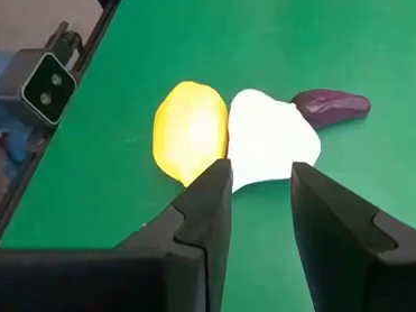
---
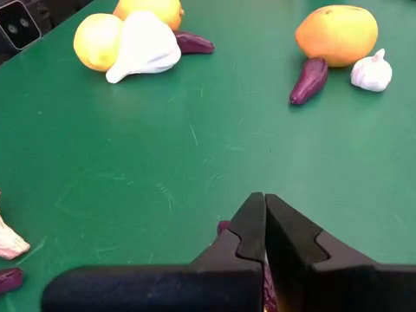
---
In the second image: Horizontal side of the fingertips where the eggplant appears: right
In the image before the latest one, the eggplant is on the right.
